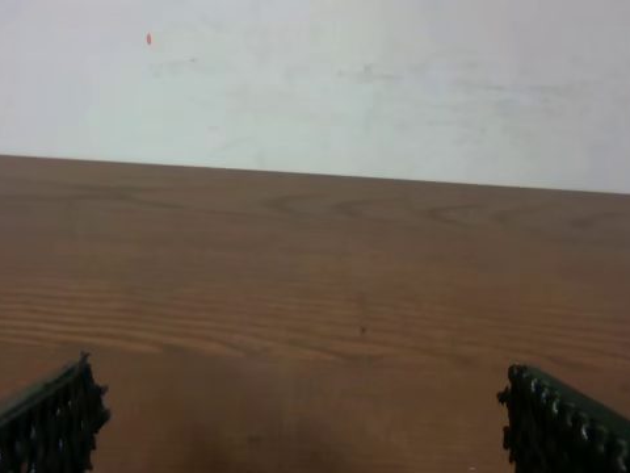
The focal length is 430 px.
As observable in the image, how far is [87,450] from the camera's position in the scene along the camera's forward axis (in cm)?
9.1

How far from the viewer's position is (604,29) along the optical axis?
536mm

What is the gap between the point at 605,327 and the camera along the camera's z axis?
1.236ft

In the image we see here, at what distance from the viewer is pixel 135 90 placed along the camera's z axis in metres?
0.551

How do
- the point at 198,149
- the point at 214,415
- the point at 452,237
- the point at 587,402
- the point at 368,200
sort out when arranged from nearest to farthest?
1. the point at 587,402
2. the point at 214,415
3. the point at 452,237
4. the point at 368,200
5. the point at 198,149

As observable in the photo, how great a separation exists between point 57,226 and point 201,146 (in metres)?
0.217

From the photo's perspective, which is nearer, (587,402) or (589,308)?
(587,402)

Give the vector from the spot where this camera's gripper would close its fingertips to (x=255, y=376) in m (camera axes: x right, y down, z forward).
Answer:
(-0.041, 0.066, 0.209)

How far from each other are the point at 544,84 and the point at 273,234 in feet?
1.367

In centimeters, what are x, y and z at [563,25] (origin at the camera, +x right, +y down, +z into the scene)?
(31.1, -26.4, 53.1)

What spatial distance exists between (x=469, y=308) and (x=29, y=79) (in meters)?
0.594

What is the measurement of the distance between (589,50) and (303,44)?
0.370m

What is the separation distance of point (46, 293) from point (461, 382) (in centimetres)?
34.5

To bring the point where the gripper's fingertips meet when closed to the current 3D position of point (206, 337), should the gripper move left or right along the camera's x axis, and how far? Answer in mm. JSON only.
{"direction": "left", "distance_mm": 83}

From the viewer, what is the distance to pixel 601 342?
0.361 meters

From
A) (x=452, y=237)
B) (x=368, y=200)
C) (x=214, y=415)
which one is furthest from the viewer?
(x=368, y=200)

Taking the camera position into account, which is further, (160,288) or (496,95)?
(496,95)

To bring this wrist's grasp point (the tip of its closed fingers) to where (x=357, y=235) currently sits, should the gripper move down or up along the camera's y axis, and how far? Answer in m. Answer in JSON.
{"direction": "up", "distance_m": 0.034}

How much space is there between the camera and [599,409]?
72mm

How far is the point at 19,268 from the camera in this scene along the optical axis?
0.384 metres

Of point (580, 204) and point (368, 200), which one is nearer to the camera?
point (368, 200)

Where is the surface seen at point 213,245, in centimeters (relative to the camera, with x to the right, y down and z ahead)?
(-10.6, 0.9, 44.2)

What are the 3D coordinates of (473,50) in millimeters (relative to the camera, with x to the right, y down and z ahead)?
(201, -236, 541)

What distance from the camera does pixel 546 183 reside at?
645 mm

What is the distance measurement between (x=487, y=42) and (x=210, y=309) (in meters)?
0.468

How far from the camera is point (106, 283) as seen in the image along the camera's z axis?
378mm

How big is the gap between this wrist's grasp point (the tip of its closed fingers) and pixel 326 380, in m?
0.222
